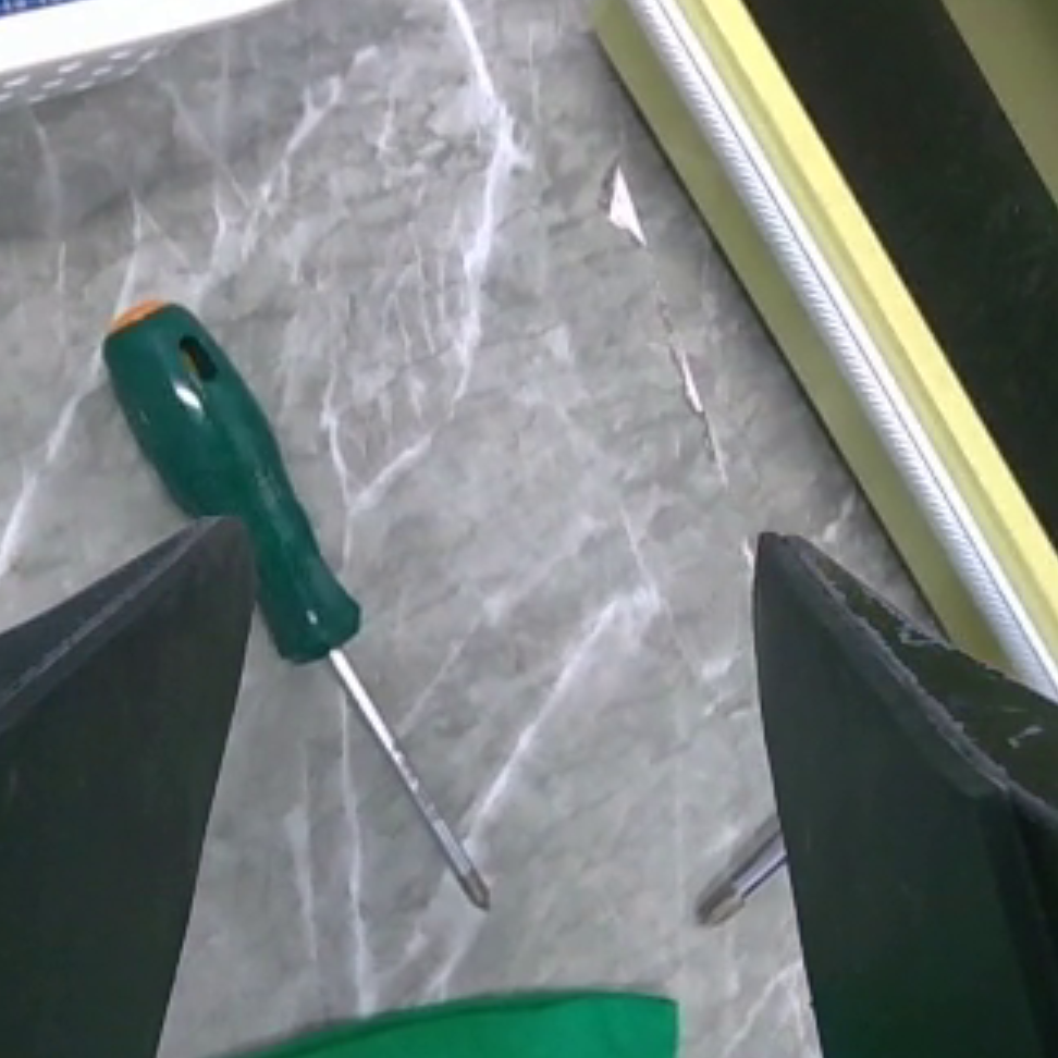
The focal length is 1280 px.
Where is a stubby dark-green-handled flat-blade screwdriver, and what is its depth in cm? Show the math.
Position in the image: (187, 406)
Opposite edges: (129, 311), (488, 895)
Apparent size = √((488 - 129)² + (895 - 311)²) = 686 px
Actual size ≈ 16.3 cm
Depth = focal length · actual size / apparent size = 1280 · 16.3 / 686 = 30.4 cm
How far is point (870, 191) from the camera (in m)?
0.401
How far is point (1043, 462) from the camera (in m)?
0.410
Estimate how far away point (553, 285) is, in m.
0.357
